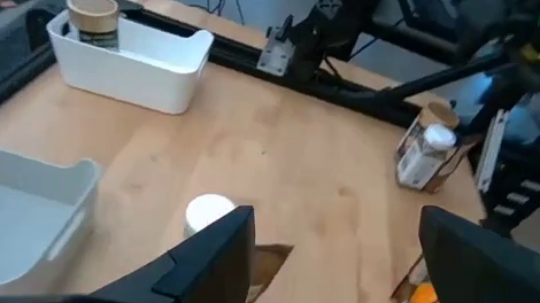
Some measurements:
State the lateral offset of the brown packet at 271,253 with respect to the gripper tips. Roughly 3.6 cm left.
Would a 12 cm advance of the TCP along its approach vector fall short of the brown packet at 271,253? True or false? True.
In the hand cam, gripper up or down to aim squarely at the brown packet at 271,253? Go down.
